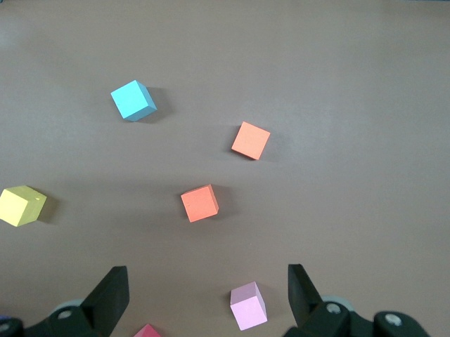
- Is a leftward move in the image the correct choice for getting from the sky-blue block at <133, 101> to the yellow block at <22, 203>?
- yes
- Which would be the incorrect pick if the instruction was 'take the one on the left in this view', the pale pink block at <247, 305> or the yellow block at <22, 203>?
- the pale pink block
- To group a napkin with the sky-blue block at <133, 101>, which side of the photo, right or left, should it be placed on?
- left
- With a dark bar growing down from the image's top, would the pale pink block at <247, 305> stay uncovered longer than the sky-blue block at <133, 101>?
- yes
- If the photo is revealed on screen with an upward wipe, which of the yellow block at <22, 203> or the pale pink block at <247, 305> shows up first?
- the pale pink block
